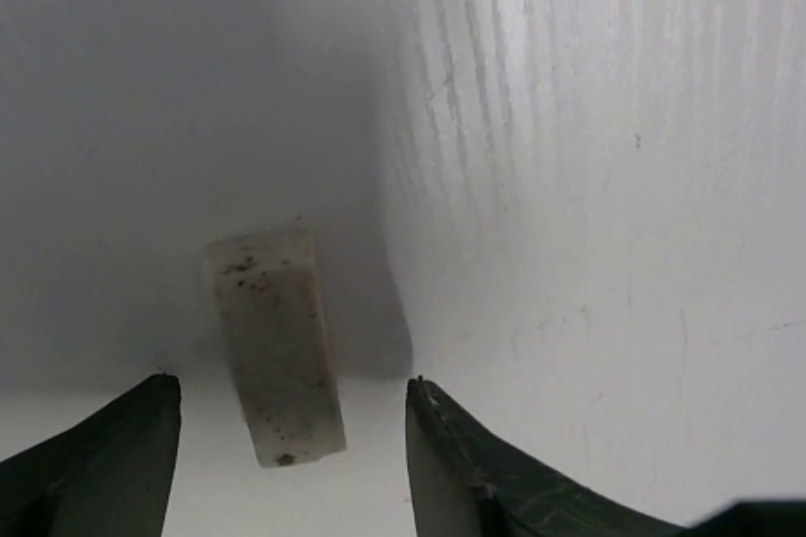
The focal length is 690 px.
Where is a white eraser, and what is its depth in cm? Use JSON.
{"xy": [262, 278], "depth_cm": 12.3}
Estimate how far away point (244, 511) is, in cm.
18.4
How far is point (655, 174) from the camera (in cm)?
13.2
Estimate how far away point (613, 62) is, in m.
0.117
